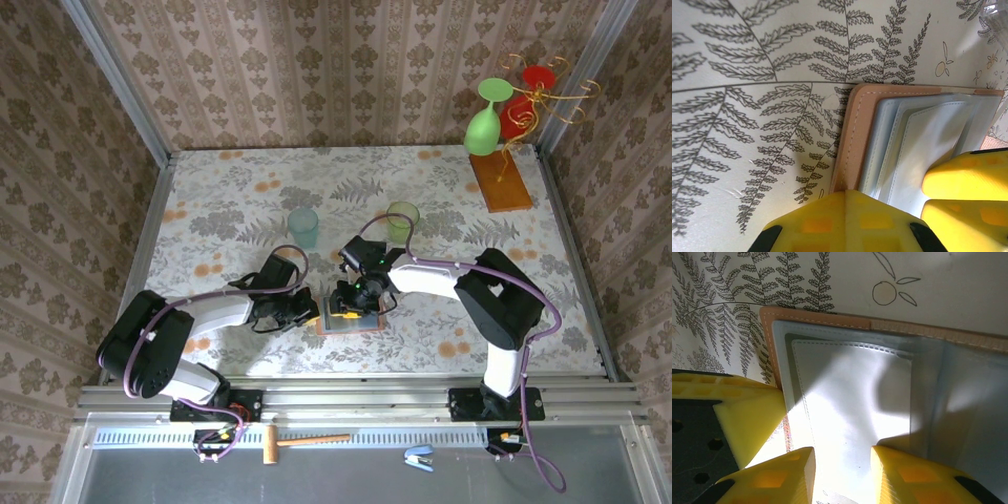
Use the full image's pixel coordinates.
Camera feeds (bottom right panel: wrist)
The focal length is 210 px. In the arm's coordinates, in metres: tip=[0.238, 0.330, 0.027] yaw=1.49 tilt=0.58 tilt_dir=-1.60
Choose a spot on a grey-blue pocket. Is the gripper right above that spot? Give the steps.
Grey-blue pocket: at (851, 394)
Going straight down, the gripper lands at: (854, 443)
Gap right in the image ≈ -0.001 m
Gap up in the image ≈ 0.028 m
Image right, in the arm's axes = (cos(yaw), sin(yaw)) = (cos(1.49), sin(1.49)) = (0.081, 0.997)
Image up, in the arm's axes = (-sin(yaw), cos(yaw)) = (-0.997, 0.081)
Move = gap right × image right + gap up × image up = -0.001 × (0.081, 0.997) + 0.028 × (-0.997, 0.081) = (-0.028, 0.001) m
Goal = tip + move = (0.238, 0.330) + (-0.028, 0.001) = (0.210, 0.331) m
Distance to move = √((-0.028)² + 0.001²) = 0.028 m
Lined up (within 0.02 m)? 0.028 ≥ 0.02, so no
